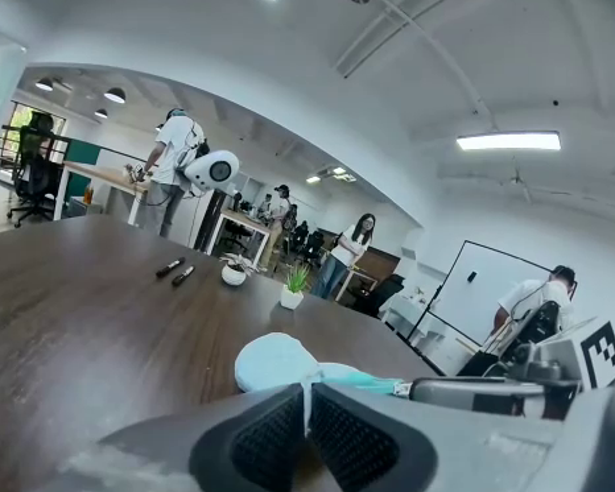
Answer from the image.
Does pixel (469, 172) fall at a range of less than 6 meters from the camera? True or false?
True.

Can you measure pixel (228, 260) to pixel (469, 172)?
Around 3.92 meters.

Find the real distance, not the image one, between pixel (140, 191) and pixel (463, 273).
Around 3.08 meters.

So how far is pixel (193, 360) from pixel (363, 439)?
Around 0.24 meters.

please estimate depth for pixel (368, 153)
Around 2.92 meters.

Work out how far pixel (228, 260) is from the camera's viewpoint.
Around 0.47 meters.

